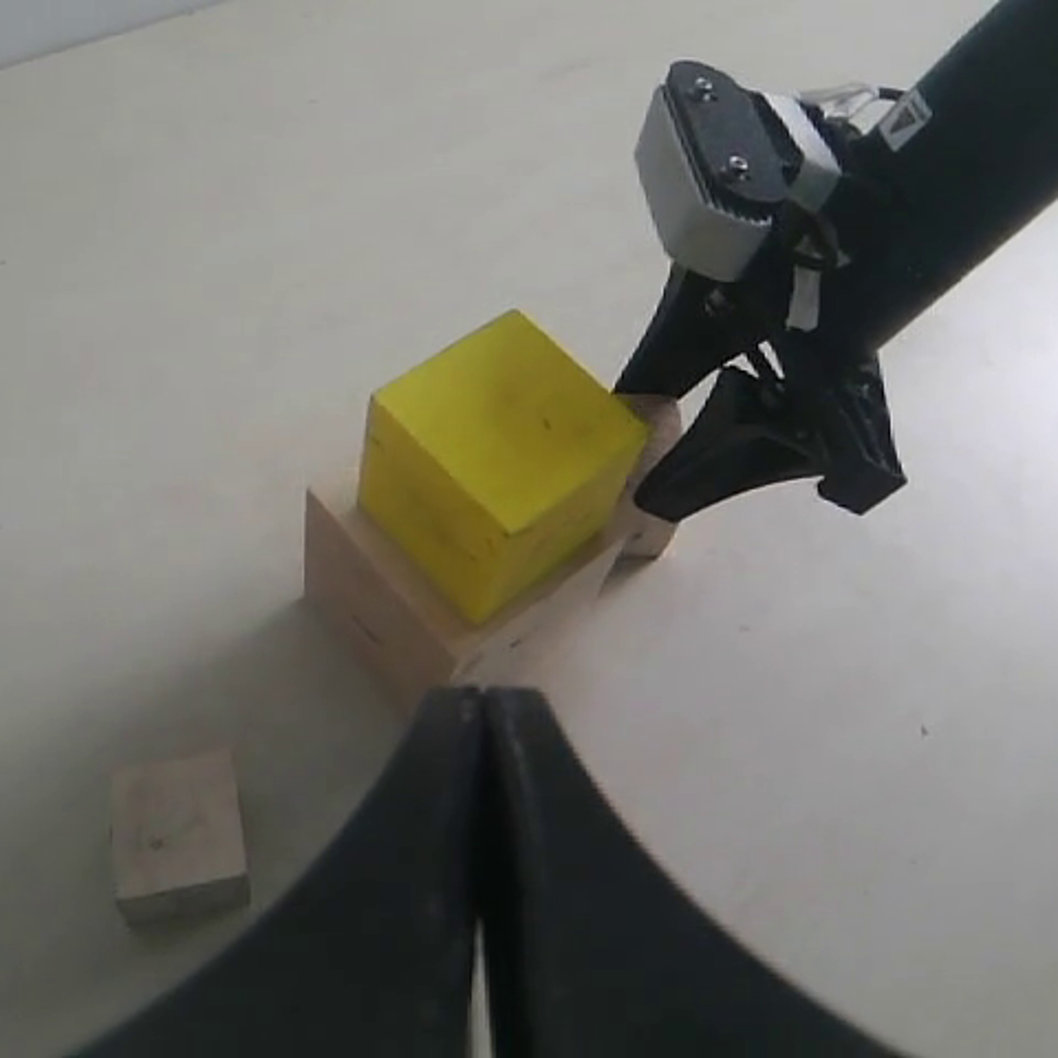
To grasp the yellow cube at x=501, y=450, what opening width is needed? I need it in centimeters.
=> 8.1 cm
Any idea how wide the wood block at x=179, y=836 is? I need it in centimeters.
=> 3.9 cm
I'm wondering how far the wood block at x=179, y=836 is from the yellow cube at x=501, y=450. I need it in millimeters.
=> 156 mm
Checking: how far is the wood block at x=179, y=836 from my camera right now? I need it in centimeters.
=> 33.6 cm
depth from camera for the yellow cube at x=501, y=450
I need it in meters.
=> 0.308 m
